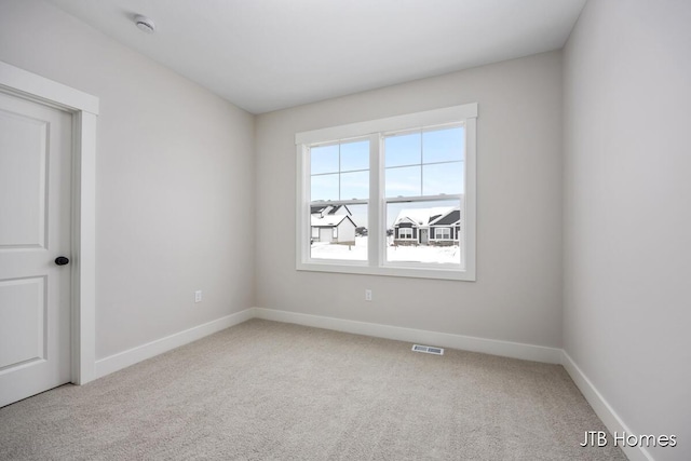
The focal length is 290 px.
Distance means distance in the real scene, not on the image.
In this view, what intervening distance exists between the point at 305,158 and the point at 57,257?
2.58 meters

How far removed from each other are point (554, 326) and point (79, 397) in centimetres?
384

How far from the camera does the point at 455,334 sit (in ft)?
9.82

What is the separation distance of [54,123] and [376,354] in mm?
3282

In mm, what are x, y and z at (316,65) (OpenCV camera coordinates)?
(-284, -1642, 2916)

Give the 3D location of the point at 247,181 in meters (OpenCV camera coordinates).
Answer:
(-1.33, -0.66, 3.99)

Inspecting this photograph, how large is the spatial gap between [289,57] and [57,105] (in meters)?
1.87

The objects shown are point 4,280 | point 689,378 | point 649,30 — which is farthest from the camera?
point 4,280

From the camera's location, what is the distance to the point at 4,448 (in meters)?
1.58

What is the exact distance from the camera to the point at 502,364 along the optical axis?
2.62 m

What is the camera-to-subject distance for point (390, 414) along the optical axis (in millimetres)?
1923

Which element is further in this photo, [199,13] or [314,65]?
[314,65]

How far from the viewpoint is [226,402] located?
2.05 m

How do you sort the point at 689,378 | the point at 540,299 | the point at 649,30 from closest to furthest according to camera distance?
the point at 689,378 < the point at 649,30 < the point at 540,299

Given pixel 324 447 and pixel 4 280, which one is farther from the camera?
pixel 4 280

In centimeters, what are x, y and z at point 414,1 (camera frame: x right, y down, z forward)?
(49, -165, 211)

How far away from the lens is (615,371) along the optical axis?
5.57 feet

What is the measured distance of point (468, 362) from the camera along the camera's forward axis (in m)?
2.67

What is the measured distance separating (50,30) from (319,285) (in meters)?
3.20

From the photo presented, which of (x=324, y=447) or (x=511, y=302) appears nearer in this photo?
(x=324, y=447)

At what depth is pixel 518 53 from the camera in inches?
106

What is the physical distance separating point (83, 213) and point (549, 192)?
391 centimetres

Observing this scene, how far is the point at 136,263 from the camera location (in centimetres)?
269
